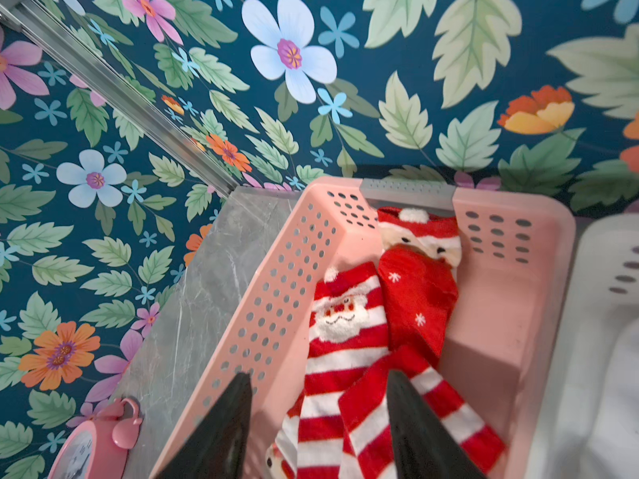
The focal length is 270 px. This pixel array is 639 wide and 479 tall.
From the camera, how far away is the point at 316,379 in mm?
230

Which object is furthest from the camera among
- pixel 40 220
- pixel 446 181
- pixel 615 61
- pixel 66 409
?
pixel 66 409

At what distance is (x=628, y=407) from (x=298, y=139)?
323 mm

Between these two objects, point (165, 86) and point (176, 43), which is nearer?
point (176, 43)

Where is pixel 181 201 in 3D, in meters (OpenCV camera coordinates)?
(-0.279, -0.073, 0.529)

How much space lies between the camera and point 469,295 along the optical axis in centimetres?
23.4

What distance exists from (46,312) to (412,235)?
54.8 centimetres

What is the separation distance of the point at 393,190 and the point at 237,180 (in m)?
0.386

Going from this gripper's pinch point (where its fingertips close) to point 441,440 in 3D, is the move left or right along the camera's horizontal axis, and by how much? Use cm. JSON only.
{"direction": "right", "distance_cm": 3.0}

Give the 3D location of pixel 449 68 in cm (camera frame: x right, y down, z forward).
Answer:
(8.5, -10.5, 17.6)

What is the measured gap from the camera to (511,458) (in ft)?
0.404

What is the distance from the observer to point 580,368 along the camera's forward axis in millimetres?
177

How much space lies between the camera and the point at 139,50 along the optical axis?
30.6 centimetres

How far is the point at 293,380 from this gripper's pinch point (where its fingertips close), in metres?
0.203

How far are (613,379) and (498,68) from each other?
0.188 m

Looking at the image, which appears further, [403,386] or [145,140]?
[145,140]

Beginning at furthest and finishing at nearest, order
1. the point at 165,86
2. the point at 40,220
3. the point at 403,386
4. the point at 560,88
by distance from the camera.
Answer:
1. the point at 40,220
2. the point at 165,86
3. the point at 560,88
4. the point at 403,386

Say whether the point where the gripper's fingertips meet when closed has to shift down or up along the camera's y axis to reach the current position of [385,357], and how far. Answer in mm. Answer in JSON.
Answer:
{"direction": "down", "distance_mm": 35}

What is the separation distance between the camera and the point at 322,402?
0.723 feet

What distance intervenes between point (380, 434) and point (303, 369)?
0.116 m

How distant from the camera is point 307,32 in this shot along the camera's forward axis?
19.6 centimetres

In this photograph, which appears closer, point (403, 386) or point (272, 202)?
point (403, 386)

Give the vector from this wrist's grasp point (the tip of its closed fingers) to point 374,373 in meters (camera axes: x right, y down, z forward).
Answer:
(0.043, 0.043, 0.105)

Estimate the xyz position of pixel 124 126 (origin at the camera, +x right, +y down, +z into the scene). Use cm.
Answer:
(-32.9, -17.8, 43.5)

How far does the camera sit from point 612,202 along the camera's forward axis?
207mm

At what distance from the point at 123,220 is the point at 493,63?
1.792 ft

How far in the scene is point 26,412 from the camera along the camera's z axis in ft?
1.351
